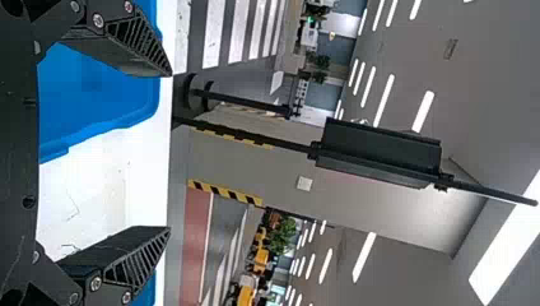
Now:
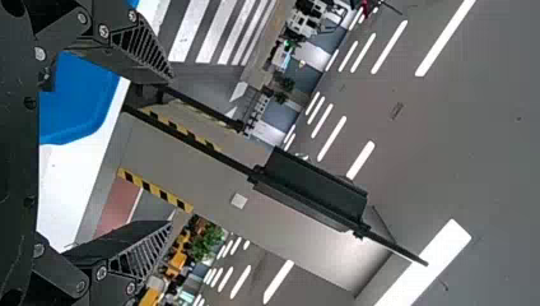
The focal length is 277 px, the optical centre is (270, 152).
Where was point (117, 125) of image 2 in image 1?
[174, 139]
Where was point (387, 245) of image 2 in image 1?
[479, 191]
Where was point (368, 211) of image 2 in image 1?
[445, 163]
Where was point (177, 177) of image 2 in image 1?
[240, 175]
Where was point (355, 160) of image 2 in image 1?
[415, 117]
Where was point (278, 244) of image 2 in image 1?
[356, 217]
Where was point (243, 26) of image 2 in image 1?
[264, 14]
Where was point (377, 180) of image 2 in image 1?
[447, 129]
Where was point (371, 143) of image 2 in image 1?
[429, 93]
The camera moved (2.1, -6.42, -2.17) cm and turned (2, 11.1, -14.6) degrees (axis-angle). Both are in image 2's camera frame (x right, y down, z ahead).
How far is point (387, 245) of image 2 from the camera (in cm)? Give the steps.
Same point in image 1: (479, 191)
Lens distortion: small
Corrected for the turn = (479, 191) rotated by (-2, -11.1, 14.6) degrees = (391, 236)
Shift in y = 236 − 245 = -9 px, too small to triangulate
Depth by eye ≈ 177.6 cm
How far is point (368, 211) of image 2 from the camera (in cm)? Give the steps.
Same point in image 1: (445, 163)
Lens distortion: small
Corrected for the turn = (445, 163) rotated by (-2, -11.1, 14.6) degrees = (370, 205)
Shift in y = 205 − 211 = -6 px, too small to triangulate
Depth by eye ≈ 319.6 cm
